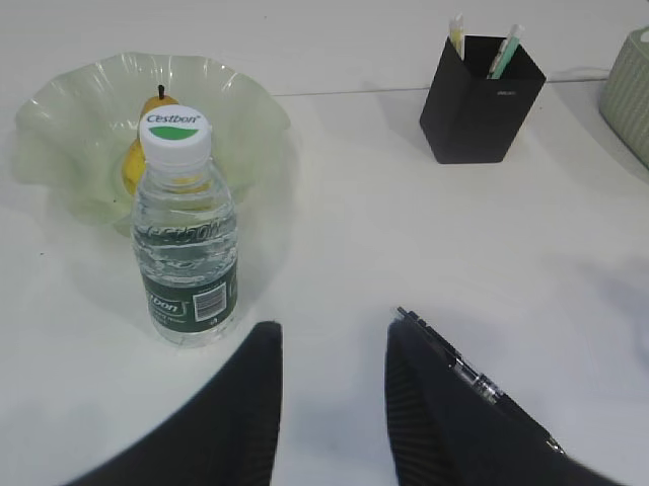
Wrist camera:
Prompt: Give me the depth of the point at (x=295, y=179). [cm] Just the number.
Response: 47.3

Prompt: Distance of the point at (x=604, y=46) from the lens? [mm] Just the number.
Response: 741

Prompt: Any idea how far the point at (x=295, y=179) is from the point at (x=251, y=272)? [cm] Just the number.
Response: 11.5

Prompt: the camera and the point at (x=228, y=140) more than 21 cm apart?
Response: Yes

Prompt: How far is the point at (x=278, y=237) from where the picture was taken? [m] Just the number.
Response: 0.425

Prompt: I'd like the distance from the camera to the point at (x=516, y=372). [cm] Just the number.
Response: 37.1

